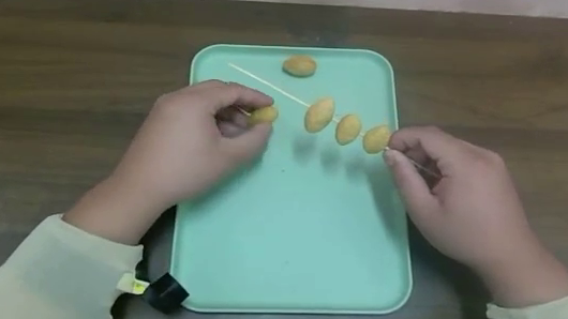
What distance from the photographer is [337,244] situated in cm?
49.2

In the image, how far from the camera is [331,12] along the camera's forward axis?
0.609 m

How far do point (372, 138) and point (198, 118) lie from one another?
14.6 centimetres

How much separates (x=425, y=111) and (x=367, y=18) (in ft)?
0.497

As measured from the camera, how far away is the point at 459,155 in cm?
40.1

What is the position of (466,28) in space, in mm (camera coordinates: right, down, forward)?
(224, -179, 614)

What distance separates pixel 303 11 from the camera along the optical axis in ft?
1.991

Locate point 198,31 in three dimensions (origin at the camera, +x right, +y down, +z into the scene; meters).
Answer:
(-0.100, -0.166, 0.584)

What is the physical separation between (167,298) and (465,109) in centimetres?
38.0

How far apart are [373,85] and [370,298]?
0.241 metres

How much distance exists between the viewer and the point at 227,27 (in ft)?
1.929

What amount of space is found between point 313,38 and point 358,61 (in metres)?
0.067

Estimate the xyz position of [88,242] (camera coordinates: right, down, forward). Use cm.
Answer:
(-14.2, 6.7, 37.5)

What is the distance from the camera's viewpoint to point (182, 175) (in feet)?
1.314

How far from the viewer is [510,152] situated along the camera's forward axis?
0.541 m

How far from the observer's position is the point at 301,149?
531 millimetres

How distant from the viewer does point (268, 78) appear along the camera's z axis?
1.779 feet

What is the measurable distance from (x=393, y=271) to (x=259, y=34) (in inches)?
12.74

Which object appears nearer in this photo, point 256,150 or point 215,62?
point 256,150
